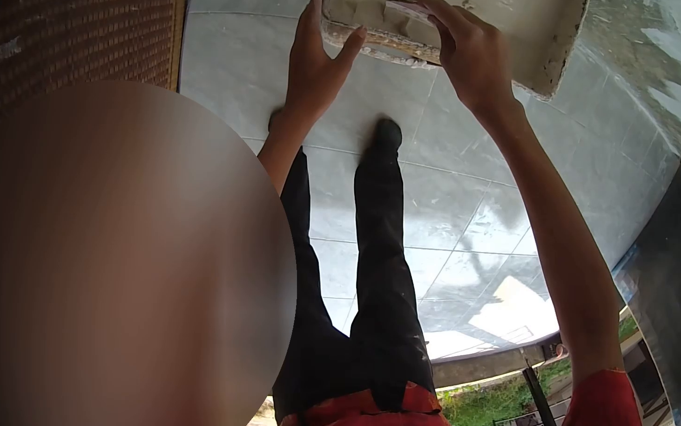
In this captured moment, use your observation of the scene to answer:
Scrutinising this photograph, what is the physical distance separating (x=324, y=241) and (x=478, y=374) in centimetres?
217.0

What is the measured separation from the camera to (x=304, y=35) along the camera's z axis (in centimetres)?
27.4

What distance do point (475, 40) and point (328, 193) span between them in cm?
86.4

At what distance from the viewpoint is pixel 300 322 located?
1.877 ft

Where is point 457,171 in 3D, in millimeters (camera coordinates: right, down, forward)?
(445, -160, 1022)

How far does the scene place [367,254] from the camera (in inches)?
27.31

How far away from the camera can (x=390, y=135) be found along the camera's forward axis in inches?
34.30

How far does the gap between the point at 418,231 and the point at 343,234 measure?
12.75 inches

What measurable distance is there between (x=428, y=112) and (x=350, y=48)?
2.236 ft

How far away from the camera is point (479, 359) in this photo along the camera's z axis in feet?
7.336

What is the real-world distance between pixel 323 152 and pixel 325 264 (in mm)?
566

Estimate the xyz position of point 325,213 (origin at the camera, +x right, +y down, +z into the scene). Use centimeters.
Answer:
(-5.9, 0.1, 109.7)

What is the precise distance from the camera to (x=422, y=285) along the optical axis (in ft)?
4.791

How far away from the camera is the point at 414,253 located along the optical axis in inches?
52.50

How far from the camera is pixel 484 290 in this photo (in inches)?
62.62

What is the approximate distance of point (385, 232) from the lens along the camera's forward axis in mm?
694

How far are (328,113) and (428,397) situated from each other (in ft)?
2.673

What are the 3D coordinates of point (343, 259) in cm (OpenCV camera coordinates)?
(1.5, 21.2, 129.0)
